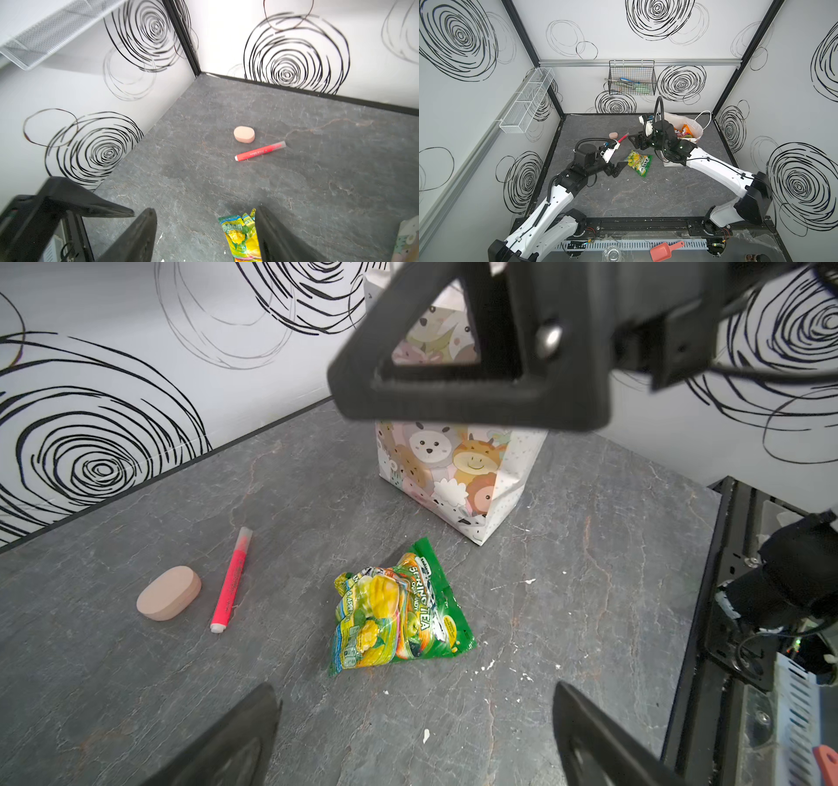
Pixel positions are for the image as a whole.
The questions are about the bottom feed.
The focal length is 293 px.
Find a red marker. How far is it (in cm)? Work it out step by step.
Pixel: (231, 578)
Endpoints: (216, 633), (249, 528)
Apparent size = sqrt((249 - 216)**2 + (633 - 528)**2) = 110 px
Physical size ~ 13.2 cm
Distance = focal length * physical size / apparent size = 293 * 13.2 / 110 = 35.2 cm
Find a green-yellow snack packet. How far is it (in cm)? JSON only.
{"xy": [398, 612], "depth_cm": 29.9}
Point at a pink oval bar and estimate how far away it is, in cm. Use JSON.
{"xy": [168, 592], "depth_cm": 32.7}
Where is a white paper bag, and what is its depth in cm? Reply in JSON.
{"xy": [454, 479], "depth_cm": 36.6}
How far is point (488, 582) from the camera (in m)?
0.394
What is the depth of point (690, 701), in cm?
32.6
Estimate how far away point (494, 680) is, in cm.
32.3
